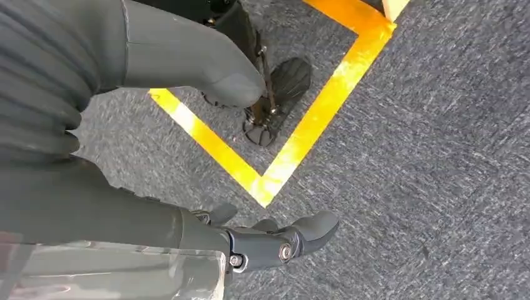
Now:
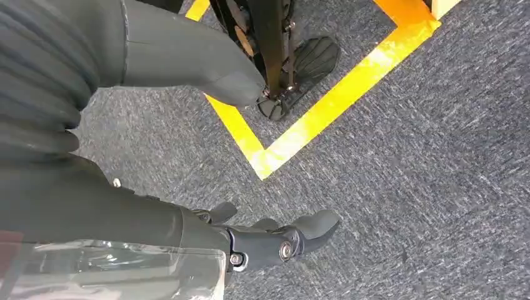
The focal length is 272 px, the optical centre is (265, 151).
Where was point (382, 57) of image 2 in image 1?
[352, 64]
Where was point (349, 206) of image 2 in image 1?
[357, 213]
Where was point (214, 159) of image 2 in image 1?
[213, 198]
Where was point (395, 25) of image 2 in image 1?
[356, 35]
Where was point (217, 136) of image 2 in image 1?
[211, 174]
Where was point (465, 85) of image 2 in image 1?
[435, 73]
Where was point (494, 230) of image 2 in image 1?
[504, 203]
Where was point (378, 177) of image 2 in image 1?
[378, 178]
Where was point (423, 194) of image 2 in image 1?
[425, 183]
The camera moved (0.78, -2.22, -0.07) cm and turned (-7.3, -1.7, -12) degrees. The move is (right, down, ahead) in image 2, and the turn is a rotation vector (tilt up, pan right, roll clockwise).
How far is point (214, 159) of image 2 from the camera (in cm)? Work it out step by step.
Same point in image 1: (213, 198)
Lens distortion: small
Corrected for the turn = (213, 198) rotated by (7.3, 1.7, 12) degrees = (217, 152)
Shift in y = 152 - 159 = -7 px, too small to triangulate
Depth by eye ≈ 81.4 cm
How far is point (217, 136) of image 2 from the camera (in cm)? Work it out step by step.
Same point in image 1: (211, 174)
Lens distortion: small
Corrected for the turn = (211, 174) rotated by (7.3, 1.7, 12) degrees = (219, 129)
Shift in y = 129 - 136 = -7 px, too small to triangulate
Depth by eye ≈ 81.2 cm
